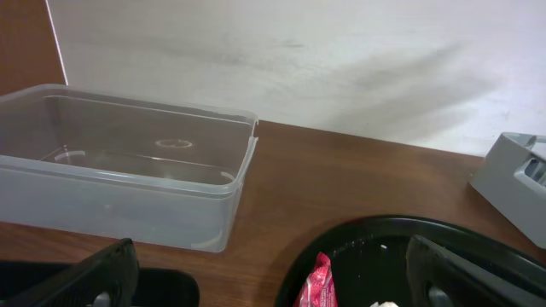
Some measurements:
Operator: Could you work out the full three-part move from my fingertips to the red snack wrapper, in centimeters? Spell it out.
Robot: four centimetres to the right; fourteen centimetres down; nine centimetres forward
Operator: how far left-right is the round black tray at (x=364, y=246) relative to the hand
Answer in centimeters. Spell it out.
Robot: eleven centimetres to the right
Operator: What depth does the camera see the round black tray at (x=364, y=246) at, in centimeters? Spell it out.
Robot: thirty-three centimetres
